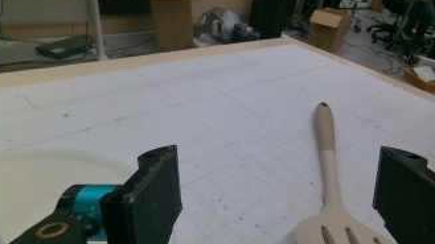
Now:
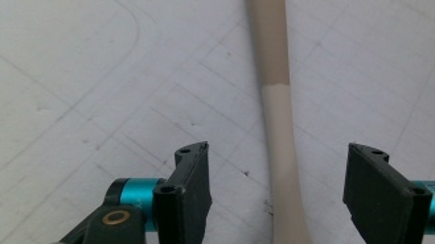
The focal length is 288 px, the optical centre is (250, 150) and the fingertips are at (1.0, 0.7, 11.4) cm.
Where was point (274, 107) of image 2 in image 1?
[327, 161]
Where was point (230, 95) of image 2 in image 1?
[304, 154]
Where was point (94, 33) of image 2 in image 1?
[242, 122]
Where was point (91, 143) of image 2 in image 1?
[238, 157]
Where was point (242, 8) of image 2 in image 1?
[311, 126]
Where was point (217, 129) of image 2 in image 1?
[297, 164]
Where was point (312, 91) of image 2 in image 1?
[347, 161]
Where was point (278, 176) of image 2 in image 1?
[328, 185]
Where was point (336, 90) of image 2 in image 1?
[360, 163]
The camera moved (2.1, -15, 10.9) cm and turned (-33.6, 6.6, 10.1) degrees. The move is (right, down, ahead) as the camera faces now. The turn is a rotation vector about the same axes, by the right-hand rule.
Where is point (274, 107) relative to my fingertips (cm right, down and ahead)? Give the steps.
Same point in image 1: (327, 161)
Lens distortion: small
Corrected for the turn = (327, 161) rotated by (33.6, -6.6, -10.1) degrees = (286, -37)
Parallax in y = -37 - 107 = -144 px
Pixels from centre = -37 - 150 = -187 px
Depth = (focal length · move down - pixels from centre · move ahead) / parallax = (288 · (-15) - (-187) · 10.9) / (-144) = (-4320 - (-2038.3)) / (-144) = -2281.7 / (-144) = 15.8 cm
Right of the camera = (x - centre x) · depth / focal length = (274 - 250) · 15.8 / 288 = 1.3 cm
Down from the camera = (y - centre y) · depth / focal length = (107 - 150) · 15.8 / 288 = -2.4 cm
Offset = (right, down, depth) - fingertips = (1.3, -2.4, 15.8) - (1.0, 0.7, 11.4) = (0.3, -3.1, 4.4) cm
If I closed now, would that point be between the fingertips? no
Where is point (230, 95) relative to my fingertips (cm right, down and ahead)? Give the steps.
Same point in image 1: (304, 154)
Lens distortion: small
Corrected for the turn = (304, 154) rotated by (33.6, -6.6, -10.1) degrees = (259, -42)
Parallax in y = -42 - 95 = -137 px
Pixels from centre = -42 - 150 = -192 px
Depth = (focal length · move down - pixels from centre · move ahead) / parallax = (288 · (-15) - (-192) · 10.9) / (-137) = (-4320 - (-2092.8)) / (-137) = -2227.2 / (-137) = 16.3 cm
Right of the camera = (x - centre x) · depth / focal length = (230 - 250) · 16.3 / 288 = -1.1 cm
Down from the camera = (y - centre y) · depth / focal length = (95 - 150) · 16.3 / 288 = -3.1 cm
Offset = (right, down, depth) - fingertips = (-1.1, -3.1, 16.3) - (1.0, 0.7, 11.4) = (-2.1, -3.8, 4.9) cm
If I closed now, would that point be between the fingertips? no
